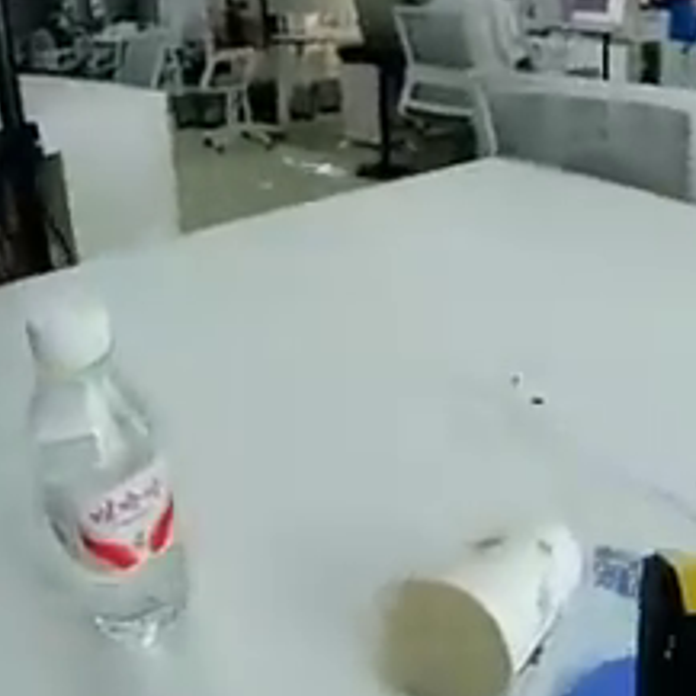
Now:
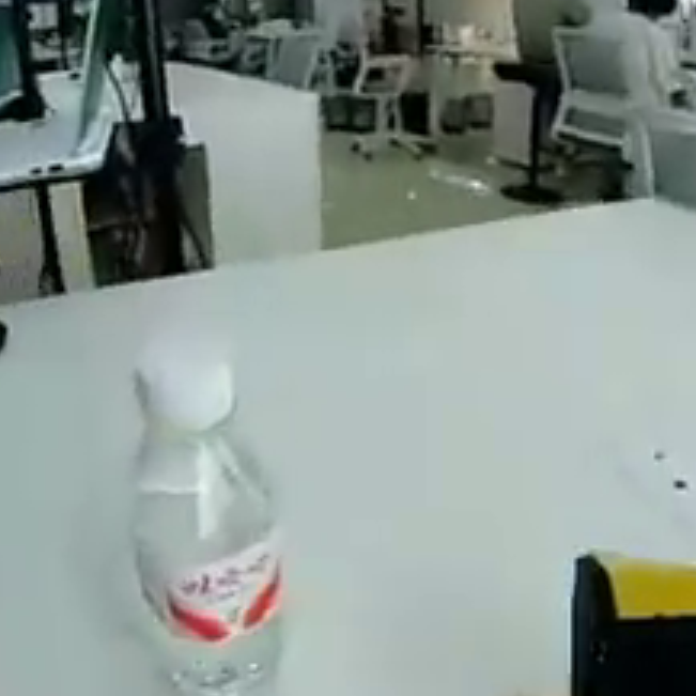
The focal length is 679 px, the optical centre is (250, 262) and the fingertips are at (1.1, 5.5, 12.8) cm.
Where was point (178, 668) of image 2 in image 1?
[98, 611]
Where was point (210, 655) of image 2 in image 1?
[125, 588]
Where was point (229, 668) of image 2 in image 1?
[146, 598]
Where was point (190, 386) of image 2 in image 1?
[74, 325]
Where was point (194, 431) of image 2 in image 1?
[80, 368]
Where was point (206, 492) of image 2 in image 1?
[101, 435]
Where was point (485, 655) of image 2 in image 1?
[379, 558]
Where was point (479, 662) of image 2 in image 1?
[374, 565]
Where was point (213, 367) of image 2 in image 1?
[93, 310]
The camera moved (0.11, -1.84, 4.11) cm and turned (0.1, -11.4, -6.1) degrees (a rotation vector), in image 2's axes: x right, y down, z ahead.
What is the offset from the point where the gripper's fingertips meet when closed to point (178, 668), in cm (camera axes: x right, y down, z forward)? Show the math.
Match in image 1: (98, 611)
Lens distortion: too large to triangulate
Depth by eye ≈ 25.5 cm
Right of the camera ≈ -3.1 cm
Down from the camera ≈ 17.6 cm
From the fingertips = (right, down, depth) - fingertips = (-3.1, 17.6, 25.5) - (1.1, 5.5, 12.8) = (-4.2, 12.1, 12.7) cm
Is that point where the fingertips would close? no
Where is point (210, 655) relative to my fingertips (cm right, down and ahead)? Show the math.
Match in image 1: (125, 588)
Lens distortion: too large to triangulate
Depth by eye ≈ 23.9 cm
Right of the camera ≈ -1.6 cm
Down from the camera ≈ 15.8 cm
From the fingertips = (right, down, depth) - fingertips = (-1.6, 15.8, 23.9) - (1.1, 5.5, 12.8) = (-2.7, 10.3, 11.1) cm
Is that point where the fingertips would close? no
